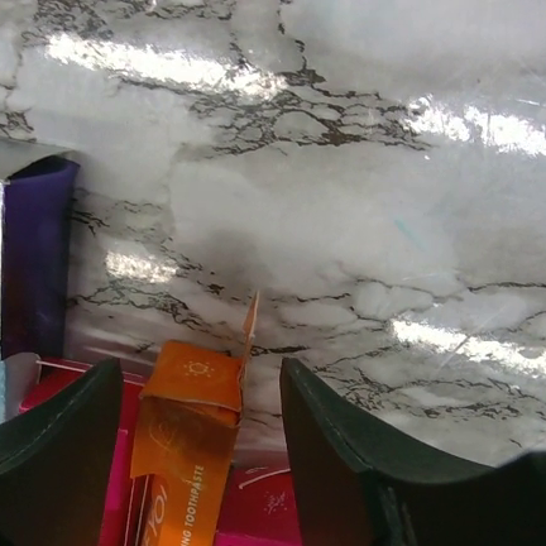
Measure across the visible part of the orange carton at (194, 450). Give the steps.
True size: about 3.1 cm
Opposite edges: (135, 441), (231, 456)
Size in pixels = sqrt((231 - 135)^2 + (456 - 441)^2) = 97 px
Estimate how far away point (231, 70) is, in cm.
14.5
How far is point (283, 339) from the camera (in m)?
0.171
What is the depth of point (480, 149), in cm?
14.0
